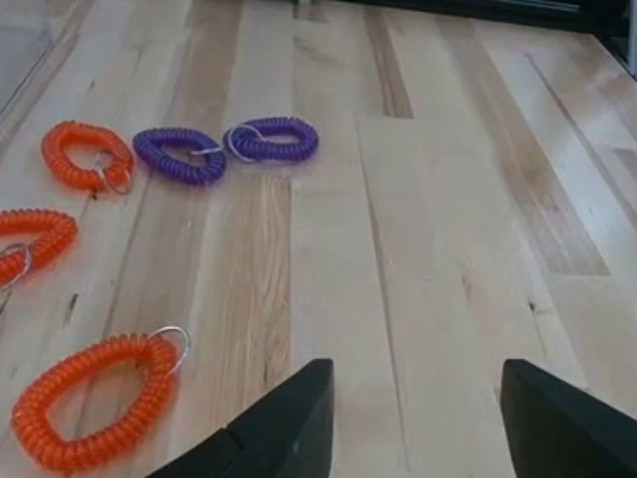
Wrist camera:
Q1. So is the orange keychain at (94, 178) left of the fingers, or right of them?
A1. left

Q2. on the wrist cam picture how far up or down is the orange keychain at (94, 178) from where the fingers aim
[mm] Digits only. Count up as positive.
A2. 13

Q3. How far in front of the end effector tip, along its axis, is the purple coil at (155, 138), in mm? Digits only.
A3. 236

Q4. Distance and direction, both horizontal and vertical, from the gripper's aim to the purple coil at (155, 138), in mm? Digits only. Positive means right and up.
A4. -141, 31

